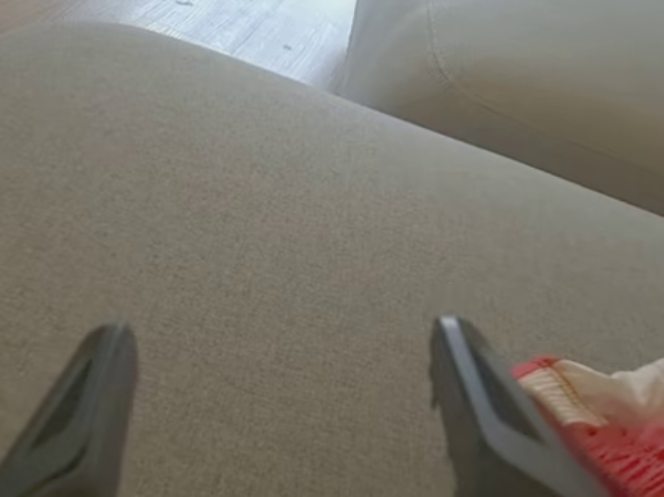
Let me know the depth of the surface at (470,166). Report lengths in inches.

17.5 in

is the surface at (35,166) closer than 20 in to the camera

Yes

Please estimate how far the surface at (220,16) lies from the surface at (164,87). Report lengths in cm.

104.1 cm

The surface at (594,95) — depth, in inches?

27.0 in

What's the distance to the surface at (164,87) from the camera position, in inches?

15.9 in

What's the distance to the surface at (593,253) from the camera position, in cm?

39.6 cm

